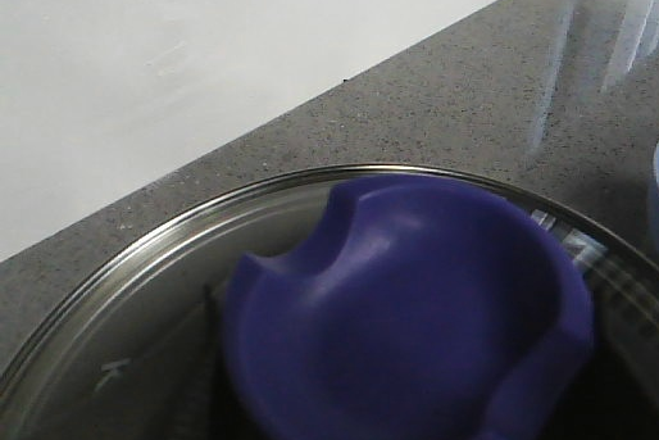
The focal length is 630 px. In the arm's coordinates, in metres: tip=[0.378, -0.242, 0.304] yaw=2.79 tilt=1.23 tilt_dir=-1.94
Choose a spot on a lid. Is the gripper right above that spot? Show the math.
Lid: pixel (130, 295)
Spot straight below the gripper: (408, 332)
Error right in the image ~ -0.071 m
Error up in the image ~ 0.038 m
Image right, in the arm's axes = (cos(yaw), sin(yaw)) = (cos(2.79), sin(2.79)) = (-0.939, 0.344)
Image up, in the arm's axes = (-sin(yaw), cos(yaw)) = (-0.344, -0.939)
Move = error right * image right + error up * image up = -0.071 * (-0.939, 0.344) + 0.038 * (-0.344, -0.939) = (0.054, -0.060) m
New position = tip + move = (0.378, -0.242) + (0.054, -0.060) = (0.432, -0.302) m
Length of the move = sqrt(0.054**2 + (-0.060)**2) = 0.081 m
Lined up (within 0.02 m)? 0.081 >= 0.02, so no
